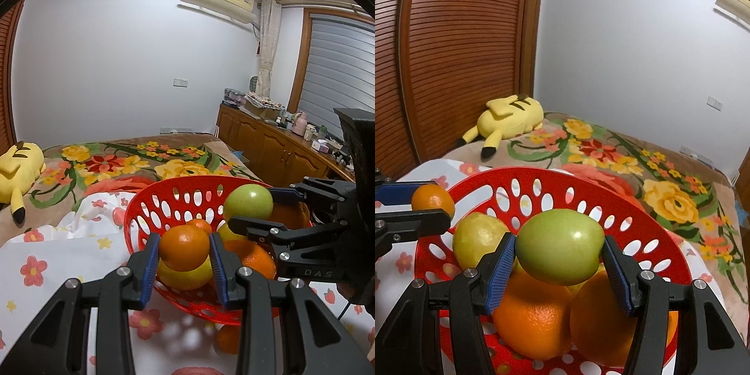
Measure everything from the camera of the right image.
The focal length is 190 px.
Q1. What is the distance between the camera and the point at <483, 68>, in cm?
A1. Somewhere near 76.4 cm.

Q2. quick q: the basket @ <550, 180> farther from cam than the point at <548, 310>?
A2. yes

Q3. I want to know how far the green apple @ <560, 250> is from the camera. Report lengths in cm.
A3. About 9.6 cm from the camera.

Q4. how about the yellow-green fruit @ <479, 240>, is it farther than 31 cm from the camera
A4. no

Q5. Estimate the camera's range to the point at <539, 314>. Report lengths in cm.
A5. Roughly 11.9 cm.

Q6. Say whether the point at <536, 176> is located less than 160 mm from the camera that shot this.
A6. no

